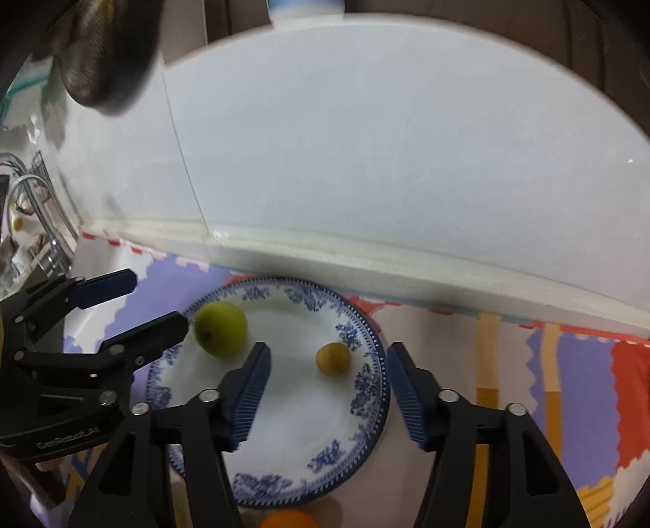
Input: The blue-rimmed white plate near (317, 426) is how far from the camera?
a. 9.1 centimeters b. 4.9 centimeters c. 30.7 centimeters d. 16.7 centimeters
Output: d. 16.7 centimeters
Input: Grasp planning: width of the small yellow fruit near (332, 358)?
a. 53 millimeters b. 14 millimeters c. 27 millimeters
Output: c. 27 millimeters
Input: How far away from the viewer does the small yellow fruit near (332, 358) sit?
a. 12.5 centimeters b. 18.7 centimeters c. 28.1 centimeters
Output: b. 18.7 centimeters
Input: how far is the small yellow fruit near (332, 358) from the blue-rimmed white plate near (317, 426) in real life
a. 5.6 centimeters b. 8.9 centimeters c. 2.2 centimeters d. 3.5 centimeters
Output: a. 5.6 centimeters
